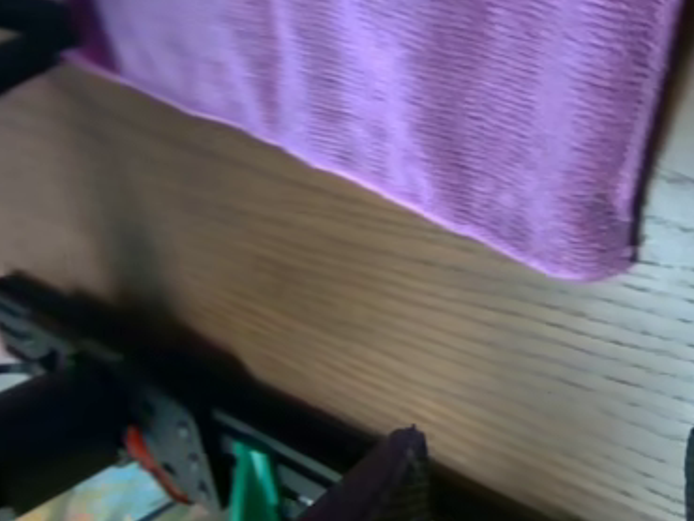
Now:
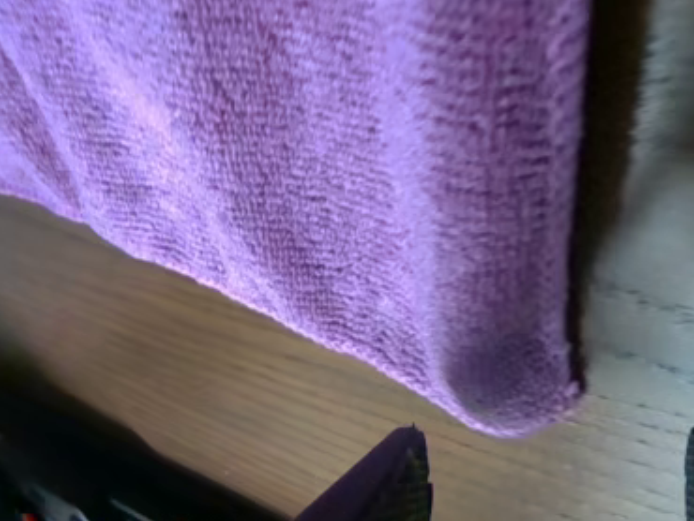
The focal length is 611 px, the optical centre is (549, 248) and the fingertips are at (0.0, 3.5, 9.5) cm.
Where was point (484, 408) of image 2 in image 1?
[566, 255]
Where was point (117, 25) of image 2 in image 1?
out of view
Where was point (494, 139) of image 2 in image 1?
[621, 57]
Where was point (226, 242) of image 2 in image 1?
[406, 144]
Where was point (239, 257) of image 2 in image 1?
[412, 155]
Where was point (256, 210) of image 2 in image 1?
[436, 122]
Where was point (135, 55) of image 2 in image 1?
[386, 15]
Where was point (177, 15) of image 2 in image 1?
out of view
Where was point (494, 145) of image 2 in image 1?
[620, 60]
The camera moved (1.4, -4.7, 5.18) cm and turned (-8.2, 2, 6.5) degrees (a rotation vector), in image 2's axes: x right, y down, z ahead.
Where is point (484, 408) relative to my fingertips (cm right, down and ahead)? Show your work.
Match in image 1: (566, 255)
Lens distortion: small
Corrected for the turn = (566, 255) rotated by (8.2, -2, -6.5) degrees = (540, 167)
Disparity in y = 167 − 408 = -241 px
Pixels from centre = 167 − 248 = -81 px
Depth = (focal length × move down − pixels from centre × move ahead) / disparity = (611 × (-4.7) − (-81) × 5.18) / (-241) = (-2871.7 − (-419.58)) / (-241) = -2452.12 / (-241) = 10.2 cm
Right of the camera = (x − centre x) × depth / focal length = (484 − 549) × 10.2 / 611 = -1.1 cm
Down from the camera = (y − centre y) × depth / focal length = (408 − 248) × 10.2 / 611 = 2.7 cm
From the fingertips = (right, down, depth) − fingertips = (-1.1, 2.7, 10.2) − (0.0, 3.5, 9.5) = (-1.1, -0.8, 0.7) cm
Between the fingers? maybe
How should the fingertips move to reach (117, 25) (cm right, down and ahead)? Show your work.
Match in image 1: out of view, so can't triangulate
Depth ≈ 10.5 cm
Right of the camera = (x − centre x) × depth / focal length = (117 − 549) × 10.5 / 611 = -7.4 cm
Down from the camera = (y − centre y) × depth / focal length = (25 − 248) × 10.5 / 611 = -3.8 cm
From the fingertips = (right, down, depth) − fingertips = (-7.4, -3.8, 10.5) − (0.0, 3.5, 9.5) = (-7.4, -7.3, 1.0) cm
Between the fingers? no
